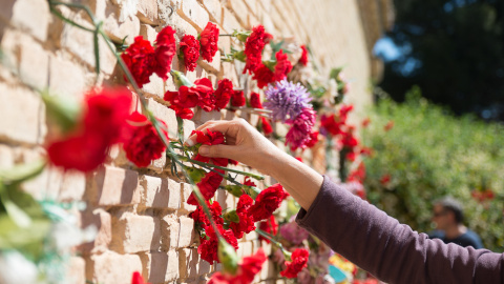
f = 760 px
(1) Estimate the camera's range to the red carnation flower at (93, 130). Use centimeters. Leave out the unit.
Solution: 67.1
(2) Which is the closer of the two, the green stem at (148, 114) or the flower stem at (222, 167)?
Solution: green stem
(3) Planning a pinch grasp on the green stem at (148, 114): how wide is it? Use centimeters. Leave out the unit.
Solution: 0.5
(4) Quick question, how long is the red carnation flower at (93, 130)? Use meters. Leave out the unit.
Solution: 0.090
